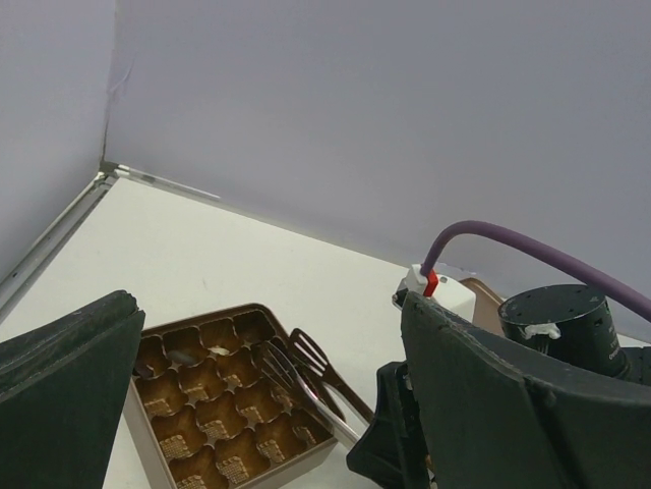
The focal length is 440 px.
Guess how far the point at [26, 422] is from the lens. roughly 3.1 inches
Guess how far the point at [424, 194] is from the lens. roughly 30.7 inches
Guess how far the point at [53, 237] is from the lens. roughly 22.7 inches
